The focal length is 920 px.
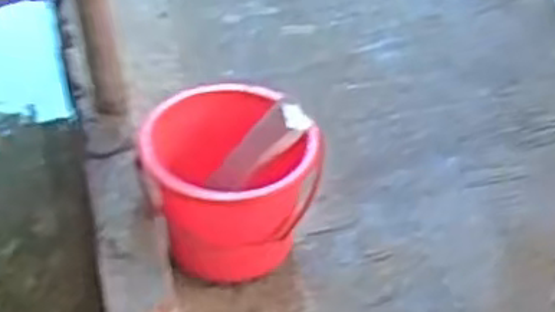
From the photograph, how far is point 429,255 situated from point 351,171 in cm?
25.4

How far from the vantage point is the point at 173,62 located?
2.17m

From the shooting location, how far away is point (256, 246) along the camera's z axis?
1520mm

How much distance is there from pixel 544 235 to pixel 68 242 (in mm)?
902

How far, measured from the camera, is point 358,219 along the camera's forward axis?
175.6cm

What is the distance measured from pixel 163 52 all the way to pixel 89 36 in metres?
0.59

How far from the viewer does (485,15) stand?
7.345 feet

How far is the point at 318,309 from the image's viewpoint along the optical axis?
5.245ft

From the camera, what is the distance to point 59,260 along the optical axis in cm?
174.5

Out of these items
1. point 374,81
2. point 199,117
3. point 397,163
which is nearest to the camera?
point 199,117

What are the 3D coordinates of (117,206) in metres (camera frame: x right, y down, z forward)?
(-0.267, 0.084, 1.524)

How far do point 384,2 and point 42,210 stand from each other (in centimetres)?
97.8

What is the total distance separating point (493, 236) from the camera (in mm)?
1722

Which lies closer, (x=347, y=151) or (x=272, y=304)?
(x=272, y=304)

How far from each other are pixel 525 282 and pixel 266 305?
0.46 meters

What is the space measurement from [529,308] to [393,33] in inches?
32.02

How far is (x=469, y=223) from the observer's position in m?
1.75

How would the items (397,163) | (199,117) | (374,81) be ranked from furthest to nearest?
(374,81) → (397,163) → (199,117)

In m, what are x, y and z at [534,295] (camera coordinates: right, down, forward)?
(0.443, 0.241, 1.616)

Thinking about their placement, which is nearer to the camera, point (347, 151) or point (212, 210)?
point (212, 210)

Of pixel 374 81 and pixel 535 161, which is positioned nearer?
pixel 535 161

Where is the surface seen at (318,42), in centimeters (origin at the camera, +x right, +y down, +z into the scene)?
(9.5, -26.5, 217.1)

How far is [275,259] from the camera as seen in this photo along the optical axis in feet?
5.16
